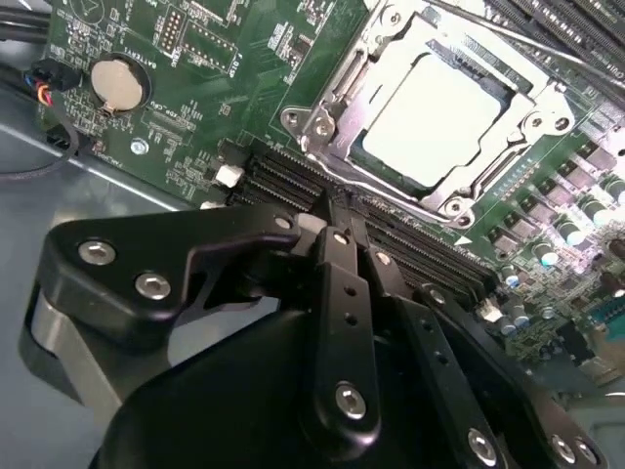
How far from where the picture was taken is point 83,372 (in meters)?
0.07

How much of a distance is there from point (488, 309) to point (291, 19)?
160 mm

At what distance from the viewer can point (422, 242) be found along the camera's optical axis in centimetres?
19.1

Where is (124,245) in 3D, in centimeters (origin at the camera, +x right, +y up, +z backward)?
(-3.6, -0.3, -7.5)

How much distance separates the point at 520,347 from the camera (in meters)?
0.23

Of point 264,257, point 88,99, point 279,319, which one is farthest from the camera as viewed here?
point 88,99

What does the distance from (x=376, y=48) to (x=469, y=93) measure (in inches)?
1.50

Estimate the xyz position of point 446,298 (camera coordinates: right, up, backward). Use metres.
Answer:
(0.042, -0.020, -0.119)

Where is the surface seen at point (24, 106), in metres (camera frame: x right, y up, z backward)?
(-0.129, 0.057, -0.173)

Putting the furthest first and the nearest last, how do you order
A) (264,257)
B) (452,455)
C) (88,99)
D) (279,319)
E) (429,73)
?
(88,99) > (429,73) > (264,257) > (279,319) > (452,455)

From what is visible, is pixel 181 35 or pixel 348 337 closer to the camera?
pixel 348 337

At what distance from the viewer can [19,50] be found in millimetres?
164

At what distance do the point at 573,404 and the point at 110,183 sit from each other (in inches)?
9.80

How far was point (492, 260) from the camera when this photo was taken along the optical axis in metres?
0.20

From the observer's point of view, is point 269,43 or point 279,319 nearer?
point 279,319

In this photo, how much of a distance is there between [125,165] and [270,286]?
0.360 feet

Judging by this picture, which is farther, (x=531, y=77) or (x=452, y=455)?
(x=531, y=77)

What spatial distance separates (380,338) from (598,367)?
179 millimetres

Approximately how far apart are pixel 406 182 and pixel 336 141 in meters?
0.04

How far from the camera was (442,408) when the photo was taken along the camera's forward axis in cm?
6.9

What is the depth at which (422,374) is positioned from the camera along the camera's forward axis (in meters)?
0.08

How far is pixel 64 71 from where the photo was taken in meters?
0.15

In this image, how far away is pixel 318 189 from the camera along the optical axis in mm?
177
